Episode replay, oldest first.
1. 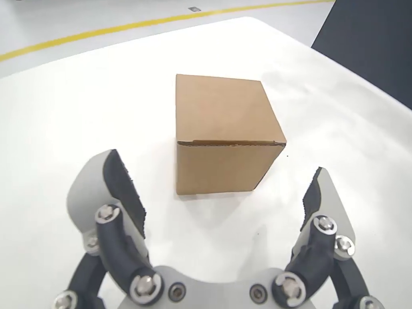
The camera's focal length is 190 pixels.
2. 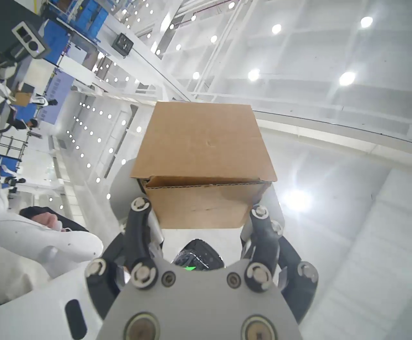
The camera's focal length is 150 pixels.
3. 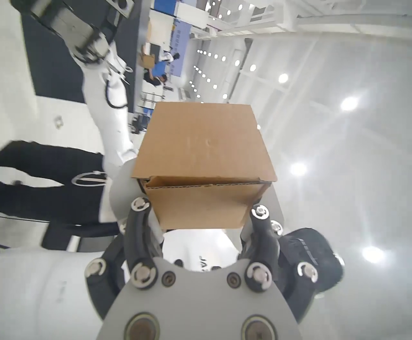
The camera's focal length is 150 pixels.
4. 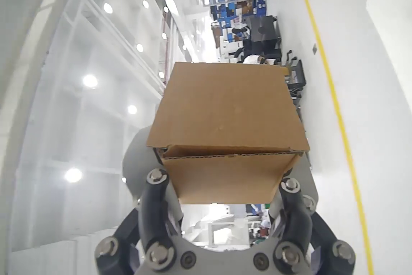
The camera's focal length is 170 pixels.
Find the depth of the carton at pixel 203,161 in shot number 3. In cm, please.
9.5 cm from the camera.

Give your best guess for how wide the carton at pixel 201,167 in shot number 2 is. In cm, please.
Approximately 8.4 cm.

